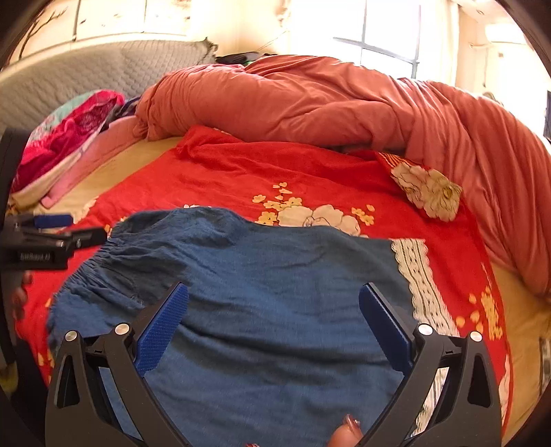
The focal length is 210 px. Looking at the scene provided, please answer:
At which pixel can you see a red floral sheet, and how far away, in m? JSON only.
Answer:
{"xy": [240, 171], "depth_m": 0.456}

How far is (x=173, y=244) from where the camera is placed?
0.224 m

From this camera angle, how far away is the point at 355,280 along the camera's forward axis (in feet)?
0.796

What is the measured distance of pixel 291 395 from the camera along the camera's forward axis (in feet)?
0.443

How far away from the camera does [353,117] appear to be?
40.0cm

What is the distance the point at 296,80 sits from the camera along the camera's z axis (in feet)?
1.621

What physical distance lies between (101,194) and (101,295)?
29.6 centimetres

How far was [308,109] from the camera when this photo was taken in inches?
18.16

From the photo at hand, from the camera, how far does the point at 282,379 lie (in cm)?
14.7

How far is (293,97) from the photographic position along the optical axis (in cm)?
46.4

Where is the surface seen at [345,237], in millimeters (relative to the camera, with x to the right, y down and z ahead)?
(101, 16, 286)

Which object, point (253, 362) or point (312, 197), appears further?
point (312, 197)

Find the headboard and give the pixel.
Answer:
(86, 69)

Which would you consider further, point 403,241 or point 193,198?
point 193,198

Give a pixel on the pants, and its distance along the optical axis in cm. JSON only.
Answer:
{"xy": [269, 309], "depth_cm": 19.6}

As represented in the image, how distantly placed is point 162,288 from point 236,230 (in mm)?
128

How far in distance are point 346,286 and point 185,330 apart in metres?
0.184

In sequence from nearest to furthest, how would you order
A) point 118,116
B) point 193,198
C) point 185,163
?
point 193,198
point 185,163
point 118,116

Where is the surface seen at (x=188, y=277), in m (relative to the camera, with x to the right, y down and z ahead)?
(-0.087, 0.052, 0.200)

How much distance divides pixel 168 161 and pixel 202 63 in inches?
60.13
